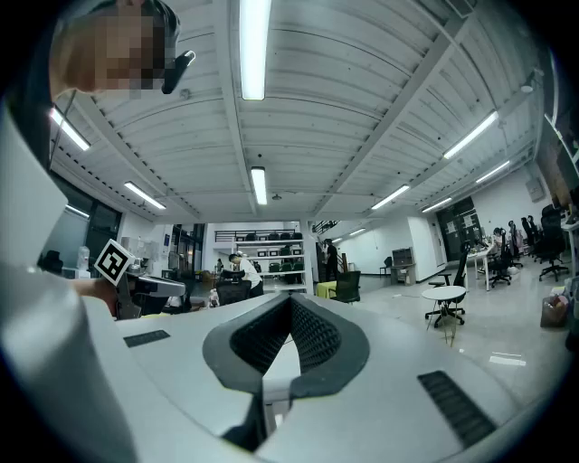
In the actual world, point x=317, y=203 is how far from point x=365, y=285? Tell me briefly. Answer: Best guess: 3.86 meters.
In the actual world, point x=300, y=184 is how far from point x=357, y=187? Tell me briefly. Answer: Best guess: 1.51 meters.
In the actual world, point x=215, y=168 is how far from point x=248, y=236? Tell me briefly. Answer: Best guess: 2.07 meters.
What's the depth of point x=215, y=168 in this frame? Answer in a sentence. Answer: It's 2.25 meters away.
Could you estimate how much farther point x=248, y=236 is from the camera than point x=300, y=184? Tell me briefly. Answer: 0.75 meters behind.
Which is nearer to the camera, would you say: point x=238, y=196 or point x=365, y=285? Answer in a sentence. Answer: It looks like point x=238, y=196 is nearer.
